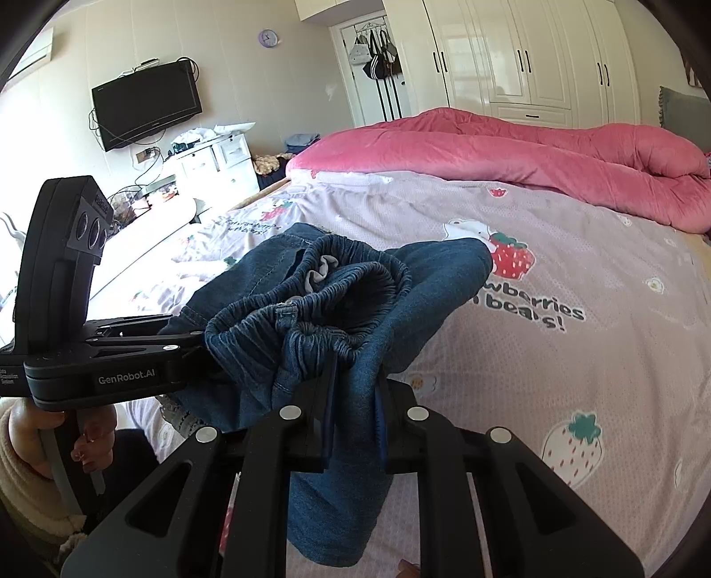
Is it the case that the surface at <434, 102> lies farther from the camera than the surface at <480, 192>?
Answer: yes
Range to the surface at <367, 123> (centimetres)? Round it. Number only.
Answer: 301
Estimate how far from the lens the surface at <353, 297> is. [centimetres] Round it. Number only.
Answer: 13
